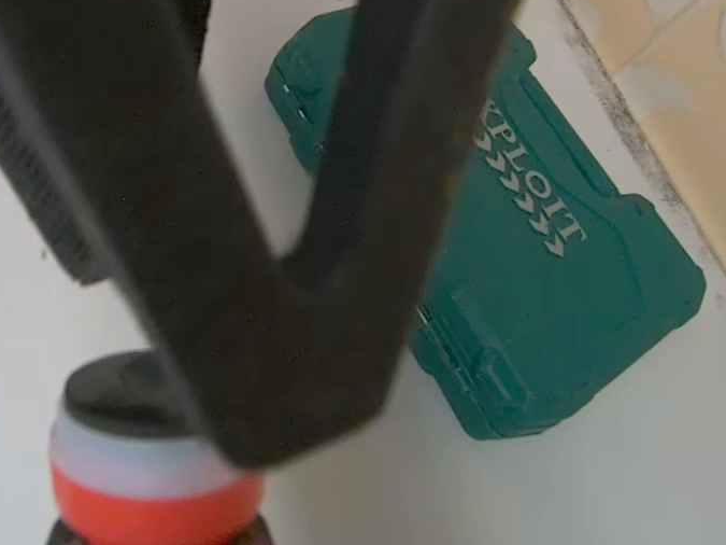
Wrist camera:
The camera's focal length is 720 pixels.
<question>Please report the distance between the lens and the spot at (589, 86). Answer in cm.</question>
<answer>65.3 centimetres.</answer>
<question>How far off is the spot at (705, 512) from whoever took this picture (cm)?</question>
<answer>51.7 centimetres.</answer>
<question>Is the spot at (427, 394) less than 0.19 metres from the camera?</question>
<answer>Nope.</answer>
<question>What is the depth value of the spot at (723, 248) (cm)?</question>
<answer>64.1 centimetres.</answer>
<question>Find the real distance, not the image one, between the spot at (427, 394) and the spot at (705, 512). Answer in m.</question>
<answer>0.185 metres.</answer>
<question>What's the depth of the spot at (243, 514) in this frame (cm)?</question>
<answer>9.1 centimetres.</answer>
